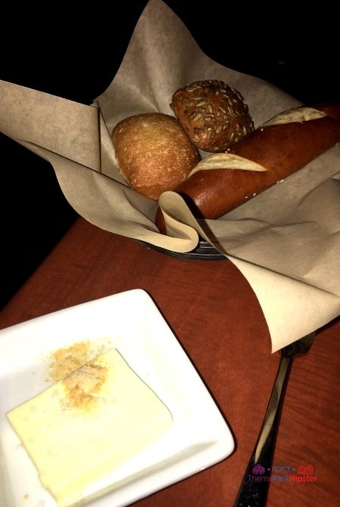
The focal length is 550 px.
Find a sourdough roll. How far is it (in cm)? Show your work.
Pixel: (153, 153)
Edges: (125, 119), (179, 183)
Apparent span = sqrt((179 - 125)^2 + (183 - 119)^2) = 84 px
Actual span ≈ 7.3 cm
Depth = focal length * actual span / apparent span = 550 * 7.3 / 84 = 47.8 cm
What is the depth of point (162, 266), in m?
0.42
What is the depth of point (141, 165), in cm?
46.9
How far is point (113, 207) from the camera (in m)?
0.43
